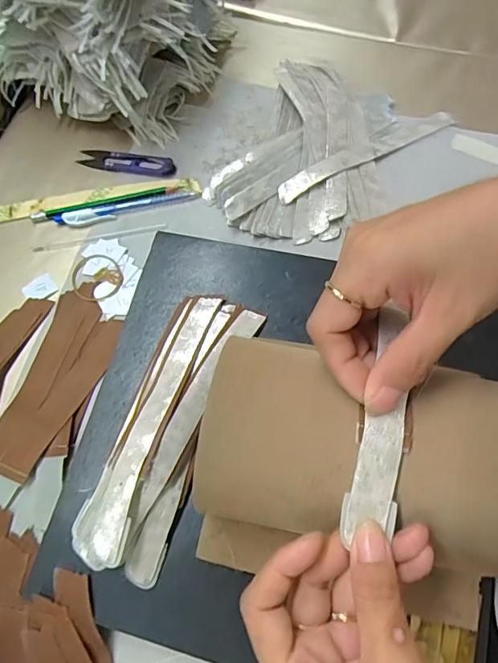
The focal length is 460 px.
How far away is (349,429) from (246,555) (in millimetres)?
145

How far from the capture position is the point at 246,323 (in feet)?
1.206

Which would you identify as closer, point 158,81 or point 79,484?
point 79,484

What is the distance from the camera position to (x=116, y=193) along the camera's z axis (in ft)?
1.448

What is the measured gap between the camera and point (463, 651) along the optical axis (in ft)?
0.972

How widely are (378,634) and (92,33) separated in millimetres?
441

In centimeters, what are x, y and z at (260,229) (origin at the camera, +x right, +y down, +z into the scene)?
(1.1, -9.3, 41.9)

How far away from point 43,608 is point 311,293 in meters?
0.299

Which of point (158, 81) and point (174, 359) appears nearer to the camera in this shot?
point (174, 359)

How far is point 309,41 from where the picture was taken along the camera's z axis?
1.653 feet

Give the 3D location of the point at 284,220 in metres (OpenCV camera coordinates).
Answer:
(0.033, -0.102, 0.423)

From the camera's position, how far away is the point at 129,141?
0.465 m

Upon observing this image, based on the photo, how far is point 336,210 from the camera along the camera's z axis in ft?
1.369

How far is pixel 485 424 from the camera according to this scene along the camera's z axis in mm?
218

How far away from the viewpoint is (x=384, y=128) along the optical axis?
453 mm

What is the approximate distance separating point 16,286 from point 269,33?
0.387m

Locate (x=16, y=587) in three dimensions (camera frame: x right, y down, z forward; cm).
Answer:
(-16.7, 18.4, 33.2)

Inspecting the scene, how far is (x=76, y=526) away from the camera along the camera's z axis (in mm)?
316

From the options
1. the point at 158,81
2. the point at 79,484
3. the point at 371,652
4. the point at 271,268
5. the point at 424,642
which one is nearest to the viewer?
the point at 371,652

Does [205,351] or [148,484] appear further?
[205,351]

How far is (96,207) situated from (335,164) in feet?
0.746

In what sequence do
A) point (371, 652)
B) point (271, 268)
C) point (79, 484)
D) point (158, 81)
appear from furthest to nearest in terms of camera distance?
point (158, 81) > point (271, 268) > point (79, 484) > point (371, 652)

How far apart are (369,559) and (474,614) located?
15.0 centimetres
